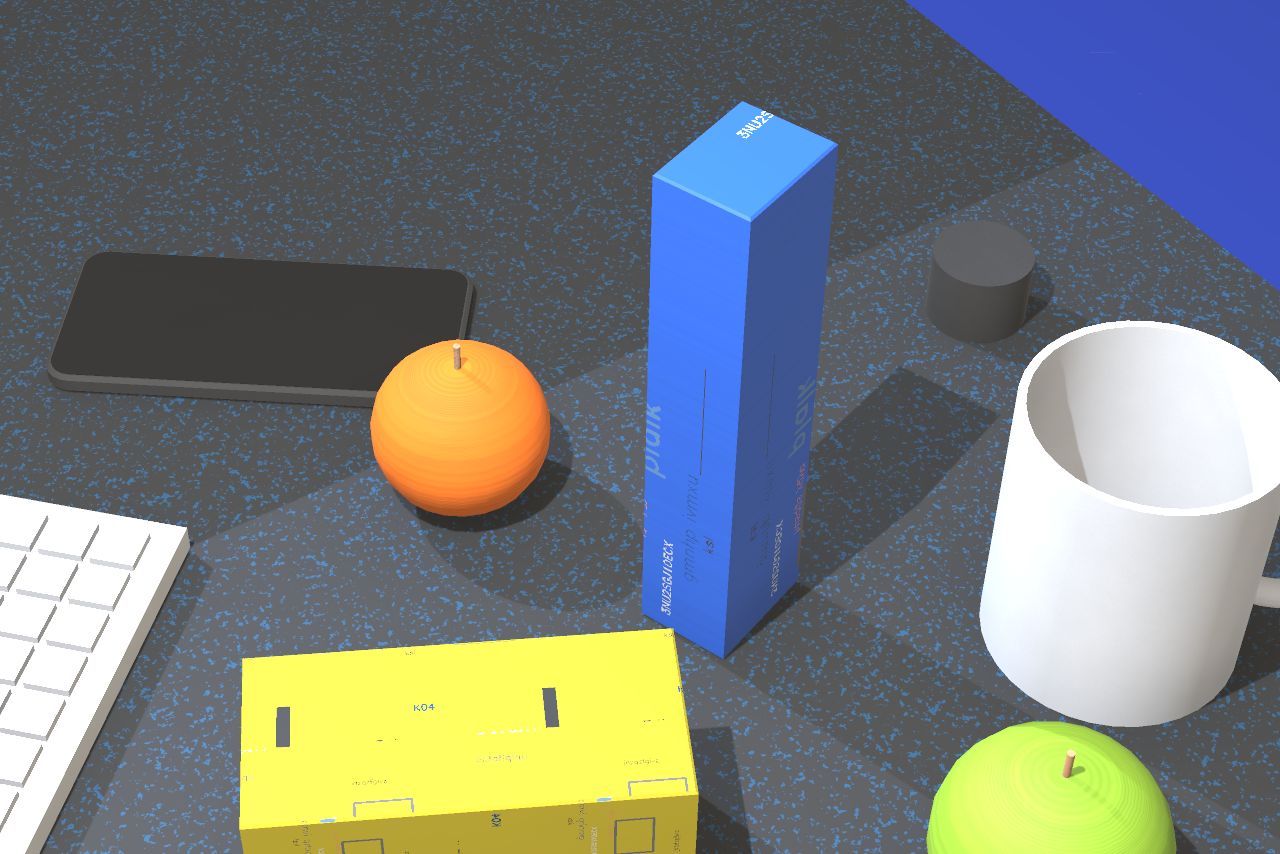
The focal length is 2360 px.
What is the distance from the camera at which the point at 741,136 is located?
0.699 m

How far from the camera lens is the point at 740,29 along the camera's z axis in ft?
3.526

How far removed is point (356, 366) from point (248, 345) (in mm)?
44

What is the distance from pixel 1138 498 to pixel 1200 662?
0.261 ft

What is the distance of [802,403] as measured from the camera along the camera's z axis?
0.764 m

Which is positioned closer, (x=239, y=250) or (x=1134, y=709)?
(x=1134, y=709)

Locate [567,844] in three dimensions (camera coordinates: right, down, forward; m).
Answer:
(-0.021, 0.122, 0.688)

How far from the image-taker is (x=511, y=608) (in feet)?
2.698

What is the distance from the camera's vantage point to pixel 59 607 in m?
0.801

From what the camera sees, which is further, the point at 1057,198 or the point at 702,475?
the point at 1057,198

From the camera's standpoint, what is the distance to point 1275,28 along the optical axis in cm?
225.9

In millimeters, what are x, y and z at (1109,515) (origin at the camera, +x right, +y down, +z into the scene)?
(144, 27, 724)

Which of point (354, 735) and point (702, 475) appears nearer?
point (354, 735)

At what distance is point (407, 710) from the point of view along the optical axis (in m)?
0.697

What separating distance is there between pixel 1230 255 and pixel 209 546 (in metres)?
0.429

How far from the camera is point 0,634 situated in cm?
79.0

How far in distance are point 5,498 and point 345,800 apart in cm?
23.1
